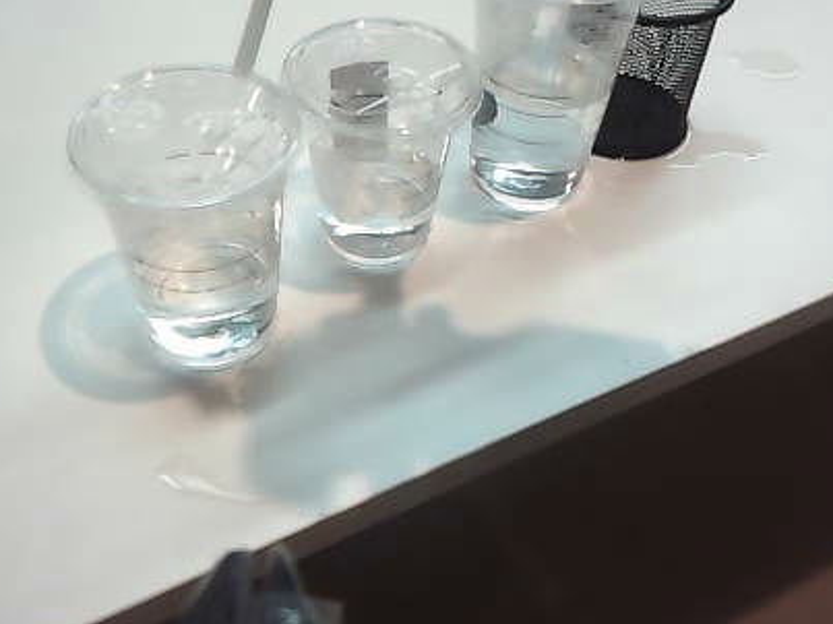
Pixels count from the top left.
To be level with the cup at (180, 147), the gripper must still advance 28 cm.
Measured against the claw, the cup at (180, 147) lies left.
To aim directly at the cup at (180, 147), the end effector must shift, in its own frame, down.
